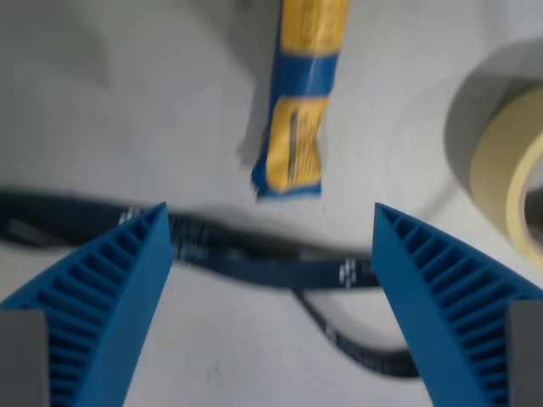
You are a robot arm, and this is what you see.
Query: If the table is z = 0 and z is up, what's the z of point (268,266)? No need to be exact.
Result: 19 millimeters.
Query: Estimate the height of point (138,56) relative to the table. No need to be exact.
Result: 0 millimeters.
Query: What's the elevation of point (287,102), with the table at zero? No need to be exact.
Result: 33 millimeters.
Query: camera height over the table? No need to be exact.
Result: 290 millimeters.
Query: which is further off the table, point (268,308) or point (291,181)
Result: Point (291,181).
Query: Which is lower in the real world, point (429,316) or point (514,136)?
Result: Point (514,136).
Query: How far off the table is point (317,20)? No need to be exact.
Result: 38 millimeters.
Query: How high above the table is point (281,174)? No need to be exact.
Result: 31 millimeters.
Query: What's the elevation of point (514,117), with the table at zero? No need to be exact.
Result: 18 millimeters.
